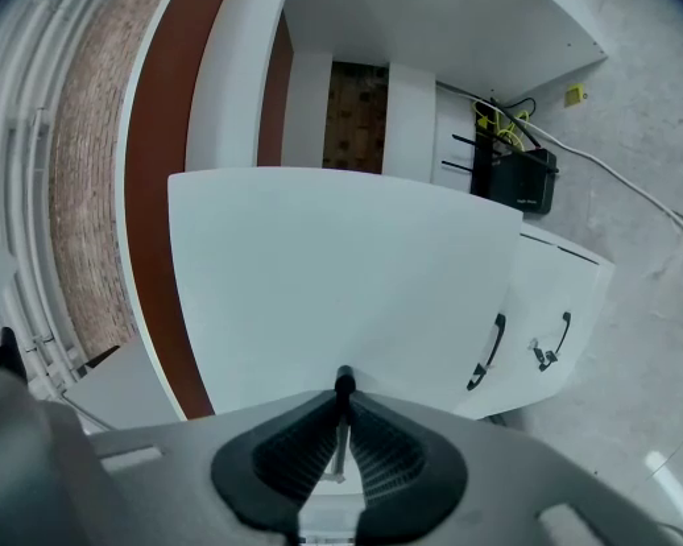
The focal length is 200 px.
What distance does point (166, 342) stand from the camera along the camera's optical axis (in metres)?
0.15

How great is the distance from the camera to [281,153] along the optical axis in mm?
561

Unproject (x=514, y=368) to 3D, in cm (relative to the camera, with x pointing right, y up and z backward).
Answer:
(28.2, -14.7, -24.2)

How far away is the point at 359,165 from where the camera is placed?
676mm

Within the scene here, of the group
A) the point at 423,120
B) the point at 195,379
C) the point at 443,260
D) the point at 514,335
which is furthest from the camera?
the point at 423,120

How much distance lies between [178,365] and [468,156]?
0.93m

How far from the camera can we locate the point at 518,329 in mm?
216

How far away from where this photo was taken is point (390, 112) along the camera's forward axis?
0.52 metres

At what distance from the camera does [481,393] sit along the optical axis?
0.25 metres

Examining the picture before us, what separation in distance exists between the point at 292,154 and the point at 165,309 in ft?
1.90

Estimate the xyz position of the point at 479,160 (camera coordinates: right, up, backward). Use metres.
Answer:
(0.495, 0.418, -0.605)

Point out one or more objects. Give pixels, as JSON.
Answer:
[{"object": "thin dark handle", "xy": [343, 380]}]

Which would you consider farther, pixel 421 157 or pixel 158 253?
pixel 421 157

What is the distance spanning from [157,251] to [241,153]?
118mm

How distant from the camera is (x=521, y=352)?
0.769 feet

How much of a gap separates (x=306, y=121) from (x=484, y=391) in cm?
79.1

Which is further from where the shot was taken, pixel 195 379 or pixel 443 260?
pixel 195 379

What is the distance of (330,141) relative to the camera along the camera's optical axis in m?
0.65
